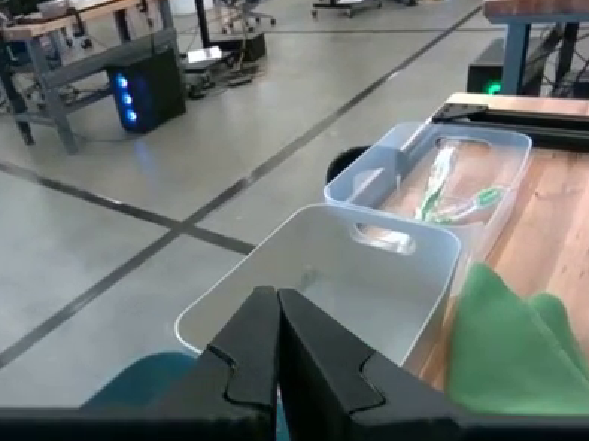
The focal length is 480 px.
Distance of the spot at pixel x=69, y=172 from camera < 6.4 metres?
Yes
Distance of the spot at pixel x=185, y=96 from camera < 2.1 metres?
No
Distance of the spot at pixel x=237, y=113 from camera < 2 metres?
No
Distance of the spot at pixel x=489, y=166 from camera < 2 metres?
Yes
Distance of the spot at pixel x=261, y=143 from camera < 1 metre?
No
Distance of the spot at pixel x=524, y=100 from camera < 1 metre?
Yes
